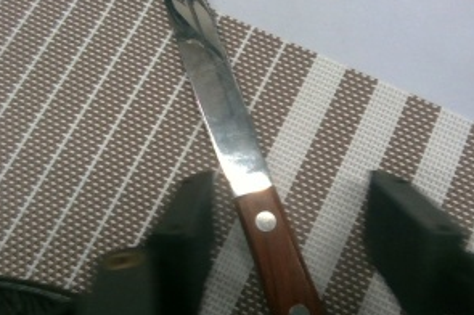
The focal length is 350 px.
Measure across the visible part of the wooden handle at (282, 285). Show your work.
Actual span: about 1.3 cm
Opposite edges: (264, 291), (309, 277)
Span in the image = sqrt((309 - 264)^2 + (291 - 277)^2) = 47 px
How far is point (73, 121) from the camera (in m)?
0.116
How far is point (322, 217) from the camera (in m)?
0.108
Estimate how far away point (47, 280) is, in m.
0.106
